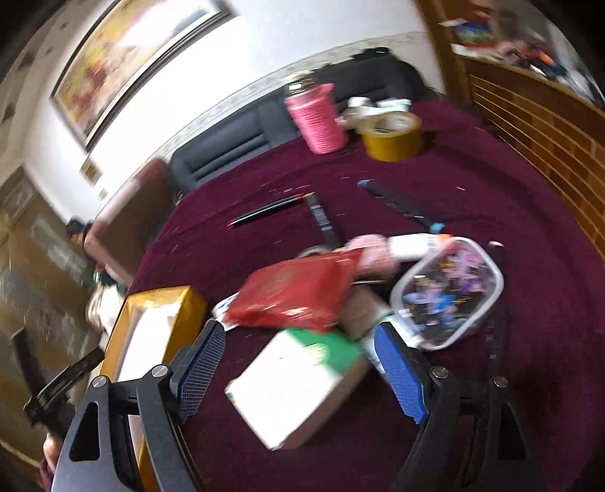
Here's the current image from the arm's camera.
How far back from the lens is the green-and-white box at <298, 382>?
Approximately 15.3 centimetres.

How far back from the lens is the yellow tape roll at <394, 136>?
Approximately 30.4 centimetres.

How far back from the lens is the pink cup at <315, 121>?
Approximately 39.5 centimetres.

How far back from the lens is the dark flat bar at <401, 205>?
Approximately 26.4 centimetres.

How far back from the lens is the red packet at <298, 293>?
Approximately 18.0 centimetres.

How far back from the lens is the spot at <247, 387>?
Approximately 16.7 centimetres.

